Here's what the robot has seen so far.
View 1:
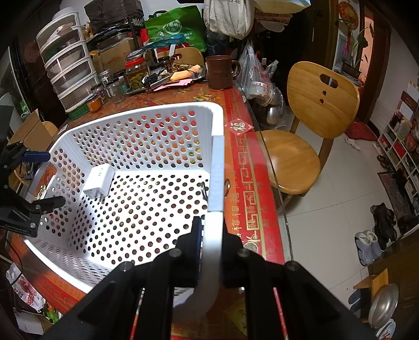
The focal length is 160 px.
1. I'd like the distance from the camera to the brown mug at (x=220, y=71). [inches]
17.2 inches
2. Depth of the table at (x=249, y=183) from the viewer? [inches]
10.1 inches
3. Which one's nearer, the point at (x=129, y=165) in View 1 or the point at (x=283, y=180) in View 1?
the point at (x=129, y=165) in View 1
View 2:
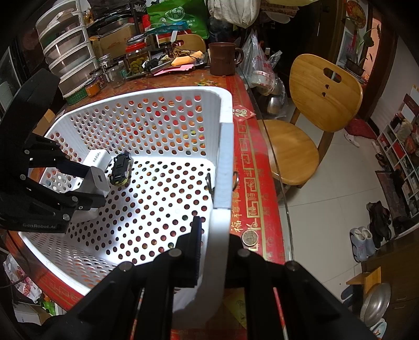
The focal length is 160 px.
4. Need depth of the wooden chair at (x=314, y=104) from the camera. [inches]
24.1 inches
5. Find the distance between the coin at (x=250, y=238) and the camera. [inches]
7.6 inches
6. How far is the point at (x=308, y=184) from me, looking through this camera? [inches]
41.6 inches
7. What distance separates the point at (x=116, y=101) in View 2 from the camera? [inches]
7.0 inches
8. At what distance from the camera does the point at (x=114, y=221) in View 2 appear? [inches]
8.0 inches
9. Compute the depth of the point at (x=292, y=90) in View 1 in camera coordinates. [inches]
26.0 inches
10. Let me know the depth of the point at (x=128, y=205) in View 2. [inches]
8.4 inches
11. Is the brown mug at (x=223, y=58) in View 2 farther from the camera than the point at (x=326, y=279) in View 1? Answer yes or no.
no
